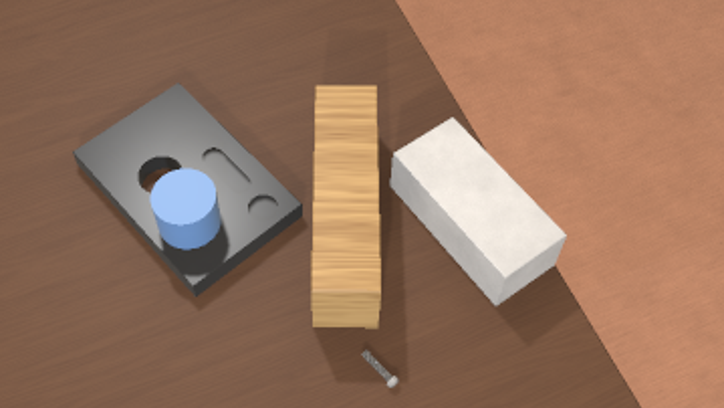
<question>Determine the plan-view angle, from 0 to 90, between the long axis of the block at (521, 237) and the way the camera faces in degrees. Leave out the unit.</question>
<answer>39</answer>
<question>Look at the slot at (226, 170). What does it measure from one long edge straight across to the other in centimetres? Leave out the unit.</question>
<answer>2</answer>
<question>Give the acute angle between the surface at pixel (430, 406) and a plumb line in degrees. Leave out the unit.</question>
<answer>90</answer>
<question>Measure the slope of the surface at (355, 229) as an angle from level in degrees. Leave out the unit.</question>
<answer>0</answer>
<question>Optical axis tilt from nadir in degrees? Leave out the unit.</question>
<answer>31</answer>
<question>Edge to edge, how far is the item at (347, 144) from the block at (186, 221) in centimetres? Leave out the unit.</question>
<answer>1</answer>
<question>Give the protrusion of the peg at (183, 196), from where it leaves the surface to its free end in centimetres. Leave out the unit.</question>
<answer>4</answer>
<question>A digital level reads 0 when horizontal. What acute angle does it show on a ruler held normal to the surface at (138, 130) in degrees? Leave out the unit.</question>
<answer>90</answer>
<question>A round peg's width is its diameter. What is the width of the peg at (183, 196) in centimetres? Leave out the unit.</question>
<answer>5</answer>
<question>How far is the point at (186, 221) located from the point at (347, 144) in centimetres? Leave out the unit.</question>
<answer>14</answer>
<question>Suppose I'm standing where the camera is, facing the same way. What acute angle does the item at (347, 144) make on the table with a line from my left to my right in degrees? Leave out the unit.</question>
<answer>89</answer>
